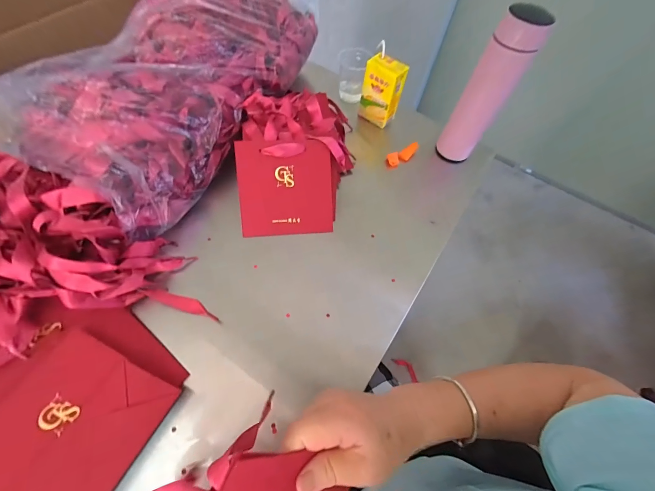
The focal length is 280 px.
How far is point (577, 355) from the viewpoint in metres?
1.148

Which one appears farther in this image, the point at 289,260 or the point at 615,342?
the point at 615,342

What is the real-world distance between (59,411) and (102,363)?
55 mm

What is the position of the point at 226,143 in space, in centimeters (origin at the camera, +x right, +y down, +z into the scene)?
(-16.7, -16.7, 45.9)

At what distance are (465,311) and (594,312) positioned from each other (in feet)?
2.223

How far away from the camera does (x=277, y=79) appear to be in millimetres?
501

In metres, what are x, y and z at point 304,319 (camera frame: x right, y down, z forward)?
(-0.080, 0.255, 0.965)

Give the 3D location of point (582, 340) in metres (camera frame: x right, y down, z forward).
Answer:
(1.081, 0.403, 1.183)

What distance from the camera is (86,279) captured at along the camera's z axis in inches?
12.73

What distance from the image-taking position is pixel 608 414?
206mm

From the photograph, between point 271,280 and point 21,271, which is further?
point 271,280

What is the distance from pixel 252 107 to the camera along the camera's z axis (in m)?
0.461

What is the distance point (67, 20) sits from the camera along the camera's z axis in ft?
2.363

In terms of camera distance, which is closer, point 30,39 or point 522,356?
point 30,39

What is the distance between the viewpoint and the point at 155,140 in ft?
1.274

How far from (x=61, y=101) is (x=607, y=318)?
1.984 metres

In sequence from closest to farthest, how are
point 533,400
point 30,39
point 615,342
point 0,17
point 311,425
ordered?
point 311,425, point 533,400, point 30,39, point 0,17, point 615,342

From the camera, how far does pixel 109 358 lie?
0.301 m

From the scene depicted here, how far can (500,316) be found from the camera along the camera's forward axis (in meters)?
1.190

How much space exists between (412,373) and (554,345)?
62.9 cm

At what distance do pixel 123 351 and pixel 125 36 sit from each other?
488mm

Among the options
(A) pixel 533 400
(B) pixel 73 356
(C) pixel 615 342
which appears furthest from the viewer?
(C) pixel 615 342

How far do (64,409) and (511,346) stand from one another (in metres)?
1.378
